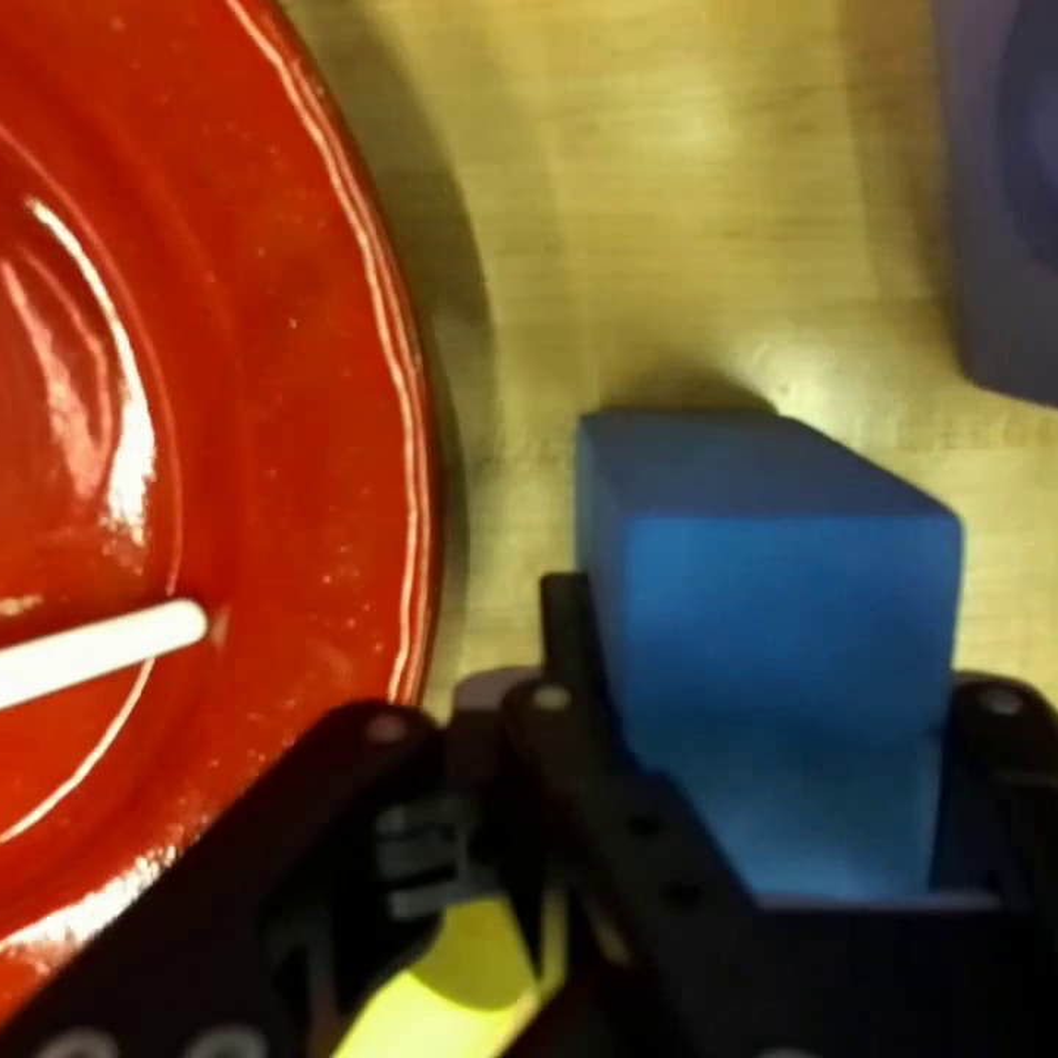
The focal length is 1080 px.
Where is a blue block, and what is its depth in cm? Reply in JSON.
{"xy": [769, 556], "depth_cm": 11.8}
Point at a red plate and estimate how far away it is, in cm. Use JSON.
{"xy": [77, 159], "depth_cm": 17.4}
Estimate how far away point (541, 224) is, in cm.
18.2
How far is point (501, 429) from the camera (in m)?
0.191
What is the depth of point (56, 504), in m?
0.194
